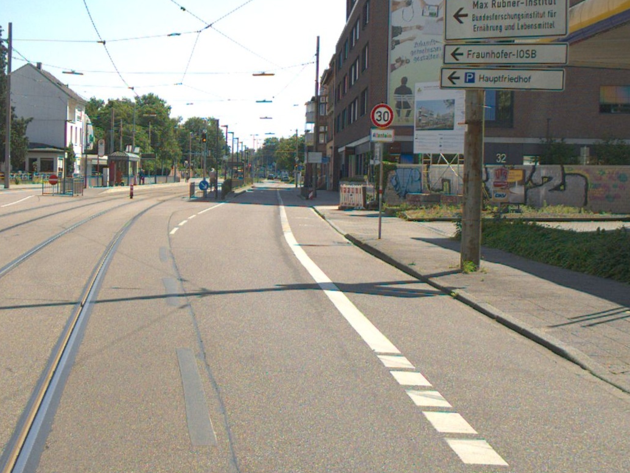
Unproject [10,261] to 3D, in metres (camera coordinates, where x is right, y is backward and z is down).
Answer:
(-5.20, -16.48, 0.42)

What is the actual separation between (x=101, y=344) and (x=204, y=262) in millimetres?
8710

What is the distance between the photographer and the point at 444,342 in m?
9.85

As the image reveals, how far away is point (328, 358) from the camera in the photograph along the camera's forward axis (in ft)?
28.6

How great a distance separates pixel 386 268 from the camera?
18.0 m

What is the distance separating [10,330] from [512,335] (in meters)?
5.10

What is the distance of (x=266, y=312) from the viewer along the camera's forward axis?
11.2 meters

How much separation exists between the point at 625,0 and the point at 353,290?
11.6 m

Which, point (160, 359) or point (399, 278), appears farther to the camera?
point (399, 278)

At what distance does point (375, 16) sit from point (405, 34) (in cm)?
223

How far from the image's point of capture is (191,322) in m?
10.2

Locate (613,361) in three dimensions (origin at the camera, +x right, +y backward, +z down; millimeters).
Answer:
(2698, -9288, 1070)

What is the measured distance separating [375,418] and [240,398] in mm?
940

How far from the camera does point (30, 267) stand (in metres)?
15.3

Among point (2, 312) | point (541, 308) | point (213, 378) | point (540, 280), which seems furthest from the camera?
point (540, 280)

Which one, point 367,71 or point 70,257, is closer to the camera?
point 70,257

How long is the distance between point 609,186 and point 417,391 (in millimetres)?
32992

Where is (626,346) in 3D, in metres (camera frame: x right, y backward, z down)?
(2.96, -9.79, 0.99)

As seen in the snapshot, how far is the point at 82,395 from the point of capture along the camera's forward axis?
21.0 feet

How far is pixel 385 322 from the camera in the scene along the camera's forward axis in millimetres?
10987

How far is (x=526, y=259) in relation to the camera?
19.1 meters

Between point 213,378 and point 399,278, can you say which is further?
point 399,278

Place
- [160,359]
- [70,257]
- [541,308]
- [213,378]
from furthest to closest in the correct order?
[70,257] → [541,308] → [160,359] → [213,378]
